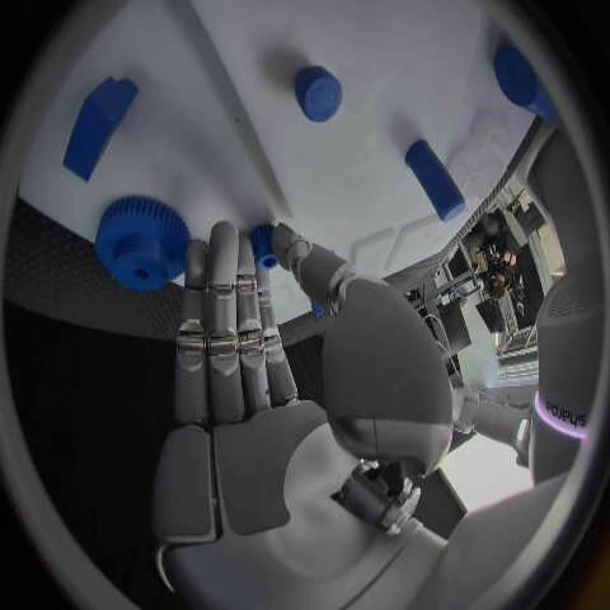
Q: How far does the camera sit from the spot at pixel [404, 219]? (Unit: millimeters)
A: roughly 152 millimeters
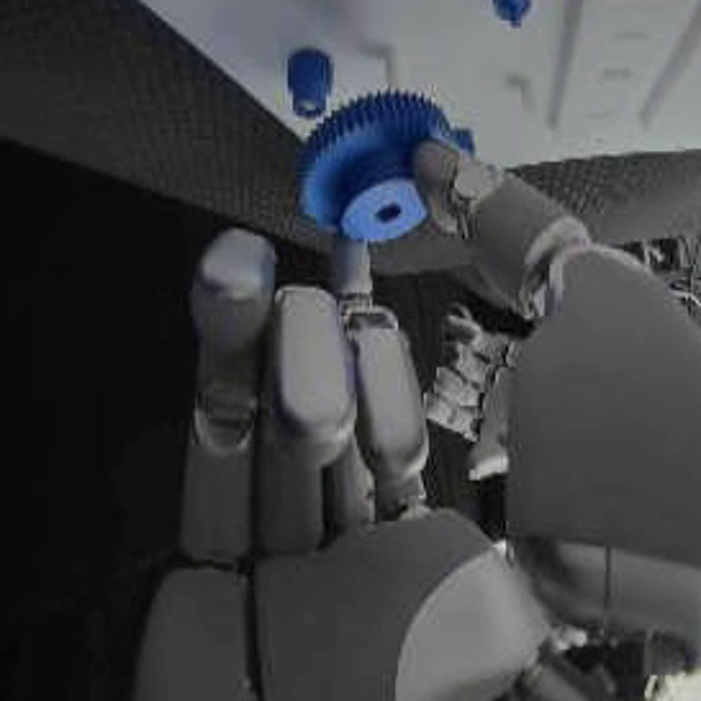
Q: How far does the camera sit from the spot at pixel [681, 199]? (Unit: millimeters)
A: roughly 264 millimeters
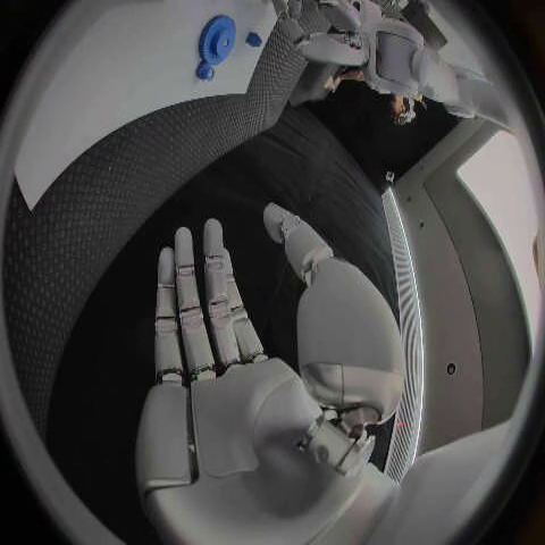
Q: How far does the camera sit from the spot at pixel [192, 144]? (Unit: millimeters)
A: roughly 230 millimeters
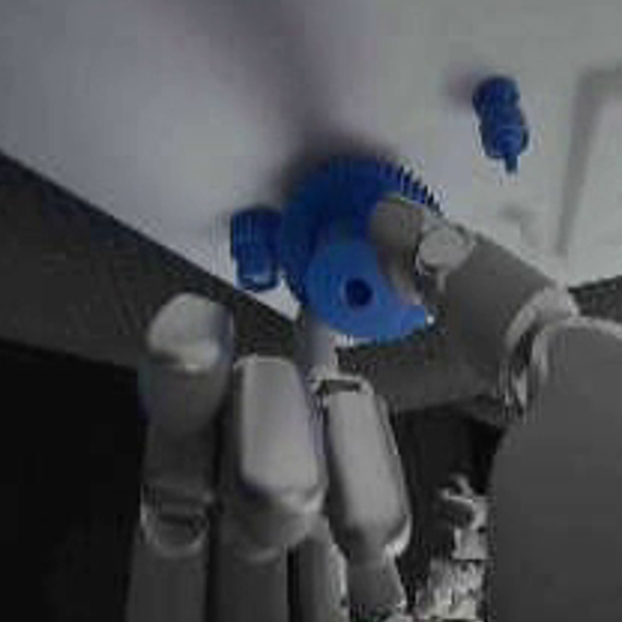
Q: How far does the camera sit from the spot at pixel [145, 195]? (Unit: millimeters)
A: roughly 137 millimeters
